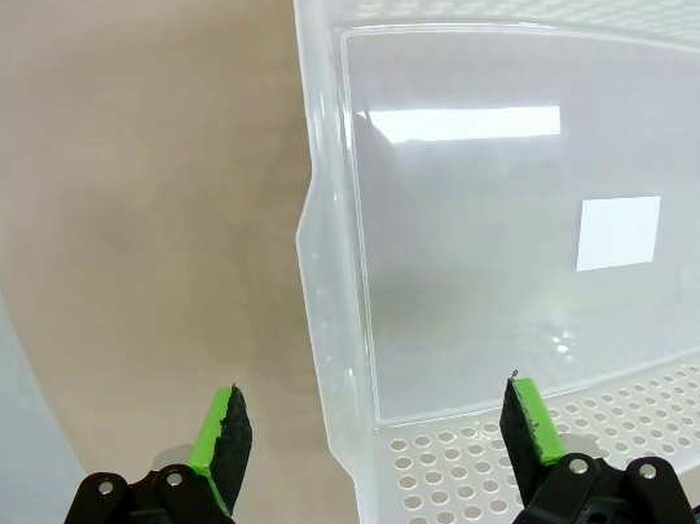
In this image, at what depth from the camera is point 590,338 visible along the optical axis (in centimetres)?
22.5

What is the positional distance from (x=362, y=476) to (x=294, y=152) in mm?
124

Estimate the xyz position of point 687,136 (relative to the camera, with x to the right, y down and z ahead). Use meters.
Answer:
(0.172, -0.065, 0.189)

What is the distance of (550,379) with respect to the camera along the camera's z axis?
23.2 centimetres

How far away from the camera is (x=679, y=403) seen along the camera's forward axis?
211 millimetres

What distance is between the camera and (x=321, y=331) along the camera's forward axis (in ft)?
0.403

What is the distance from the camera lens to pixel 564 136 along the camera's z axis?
186 millimetres

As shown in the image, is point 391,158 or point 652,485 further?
point 391,158

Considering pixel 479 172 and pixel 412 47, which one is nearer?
pixel 412 47

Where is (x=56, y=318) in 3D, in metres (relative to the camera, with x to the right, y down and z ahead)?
(-0.142, 0.027, 0.195)

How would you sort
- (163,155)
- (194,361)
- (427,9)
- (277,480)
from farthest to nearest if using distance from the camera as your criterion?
(277,480), (194,361), (163,155), (427,9)

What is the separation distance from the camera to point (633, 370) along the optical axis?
239 millimetres

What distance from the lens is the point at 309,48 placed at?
101mm

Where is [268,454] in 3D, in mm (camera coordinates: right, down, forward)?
(-44, 102, 233)

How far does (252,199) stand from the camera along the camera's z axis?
185mm

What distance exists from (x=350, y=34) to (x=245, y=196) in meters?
0.076

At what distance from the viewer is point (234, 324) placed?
0.204m

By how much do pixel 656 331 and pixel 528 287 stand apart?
0.100 metres

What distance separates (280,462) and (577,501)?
18.2 centimetres

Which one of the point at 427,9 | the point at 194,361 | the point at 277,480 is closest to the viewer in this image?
the point at 427,9

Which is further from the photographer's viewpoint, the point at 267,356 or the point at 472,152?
the point at 267,356

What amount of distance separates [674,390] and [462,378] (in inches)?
5.30

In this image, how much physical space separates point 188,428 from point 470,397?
0.484ft
